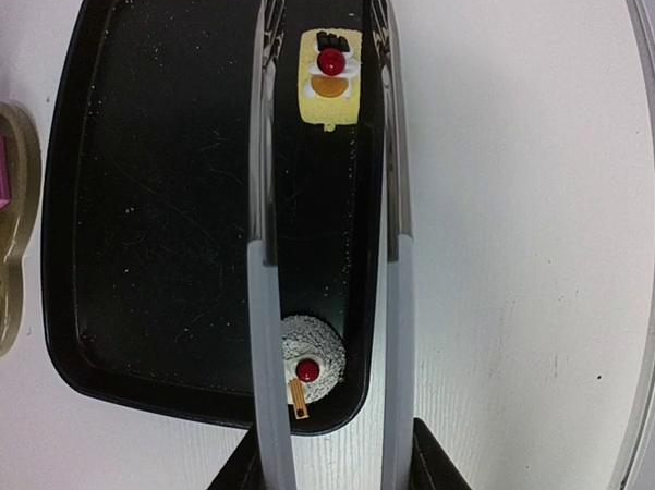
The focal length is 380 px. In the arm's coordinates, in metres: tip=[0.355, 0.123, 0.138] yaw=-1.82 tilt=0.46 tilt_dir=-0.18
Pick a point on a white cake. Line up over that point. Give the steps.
White cake: pixel (311, 362)
Going straight down, the gripper lands at: (346, 329)
Gap right in the image ≈ -0.019 m
Gap up in the image ≈ -0.011 m
Image right, in the arm's axes = (cos(yaw), sin(yaw)) = (cos(-1.82), sin(-1.82)) = (-0.247, -0.969)
Image up, in the arm's axes = (-sin(yaw), cos(yaw)) = (0.969, -0.247)
Move = gap right · image right + gap up · image up = -0.019 · (-0.247, -0.969) + (-0.011) · (0.969, -0.247) = (-0.006, 0.021) m
Target = tip + move = (0.355, 0.123) + (-0.006, 0.021) = (0.349, 0.144) m
Length of the move = √((-0.006)² + 0.021²) = 0.022 m
Already lined up (within 0.02 m)? 0.022 ≥ 0.02, so no
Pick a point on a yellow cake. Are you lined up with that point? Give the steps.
Yellow cake: pixel (329, 78)
Going straight down, the gripper lands at: (346, 329)
Gap right in the image ≈ -0.005 m
Gap up in the image ≈ 0.137 m
Image right, in the arm's axes = (cos(yaw), sin(yaw)) = (cos(-1.82), sin(-1.82)) = (-0.247, -0.969)
Image up, in the arm's axes = (-sin(yaw), cos(yaw)) = (0.969, -0.247)
Move = gap right · image right + gap up · image up = -0.005 · (-0.247, -0.969) + 0.137 · (0.969, -0.247) = (0.134, -0.029) m
Target = tip + move = (0.355, 0.123) + (0.134, -0.029) = (0.489, 0.094) m
Length of the move = √(0.134² + (-0.029)²) = 0.137 m
Lined up (within 0.02 m)? 0.137 ≥ 0.02, so no
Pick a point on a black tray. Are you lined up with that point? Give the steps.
Black tray: pixel (164, 204)
Going straight down, the gripper lands at: (346, 329)
Gap right in the image ≈ -0.122 m
Gap up in the image ≈ 0.082 m
Image right, in the arm's axes = (cos(yaw), sin(yaw)) = (cos(-1.82), sin(-1.82)) = (-0.247, -0.969)
Image up, in the arm's axes = (-sin(yaw), cos(yaw)) = (0.969, -0.247)
Move = gap right · image right + gap up · image up = -0.122 · (-0.247, -0.969) + 0.082 · (0.969, -0.247) = (0.110, 0.098) m
Target = tip + move = (0.355, 0.123) + (0.110, 0.098) = (0.465, 0.221) m
Length of the move = √(0.110² + 0.098²) = 0.147 m
Lined up (within 0.02 m)? 0.147 ≥ 0.02, so no
